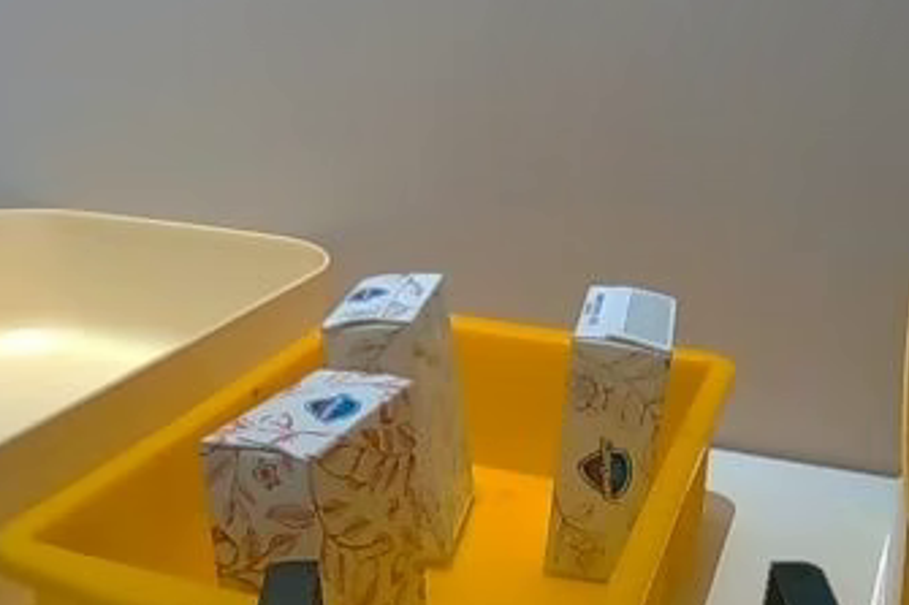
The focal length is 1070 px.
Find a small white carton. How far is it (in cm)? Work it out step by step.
Position in the image: (622, 343)
Edges: (592, 579), (630, 289)
Size in pixels = sqrt((630 - 592)^2 + (579 - 289)^2) = 292 px
Actual size ≈ 11.1 cm
Distance from the camera = focal length * actual size / size in pixels = 1070 * 11.1 / 292 = 40.7 cm
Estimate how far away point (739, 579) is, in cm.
42.4
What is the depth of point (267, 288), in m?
0.585
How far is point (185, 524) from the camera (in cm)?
37.6
